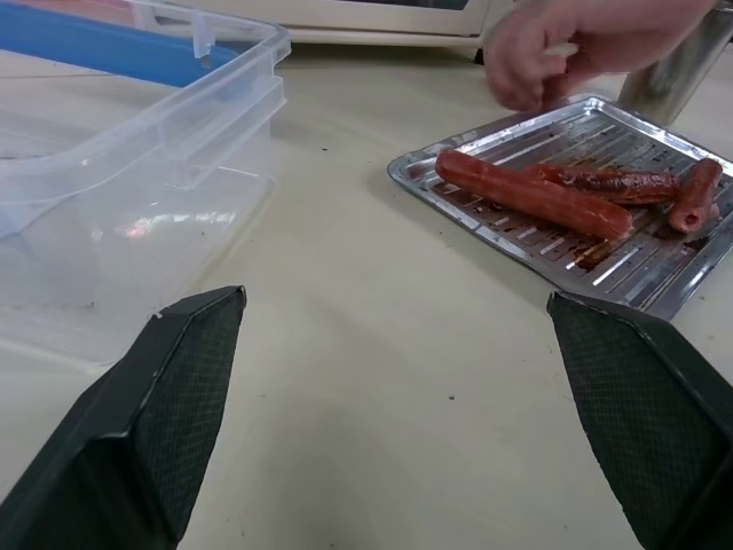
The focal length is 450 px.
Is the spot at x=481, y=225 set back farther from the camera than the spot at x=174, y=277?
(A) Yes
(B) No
A
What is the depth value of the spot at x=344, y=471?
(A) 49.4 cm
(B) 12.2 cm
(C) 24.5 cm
B
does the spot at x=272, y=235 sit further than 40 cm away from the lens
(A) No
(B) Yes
A
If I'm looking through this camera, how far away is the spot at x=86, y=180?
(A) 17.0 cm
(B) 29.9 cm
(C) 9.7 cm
C
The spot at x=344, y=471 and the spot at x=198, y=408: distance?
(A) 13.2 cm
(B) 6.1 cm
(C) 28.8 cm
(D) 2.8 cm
B
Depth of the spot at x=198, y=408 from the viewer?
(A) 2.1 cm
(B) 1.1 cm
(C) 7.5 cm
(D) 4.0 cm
C
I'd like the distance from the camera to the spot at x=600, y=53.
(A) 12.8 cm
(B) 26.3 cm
B
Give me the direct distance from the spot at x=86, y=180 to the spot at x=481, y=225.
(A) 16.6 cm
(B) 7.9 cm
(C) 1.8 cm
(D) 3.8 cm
A
